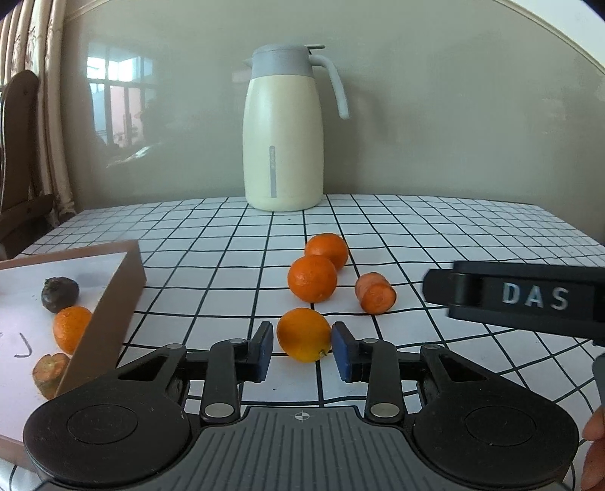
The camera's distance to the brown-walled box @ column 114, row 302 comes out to 17 cm.
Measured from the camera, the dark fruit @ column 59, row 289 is 19 cm away.
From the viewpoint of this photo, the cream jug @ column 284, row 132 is 39 cm away.
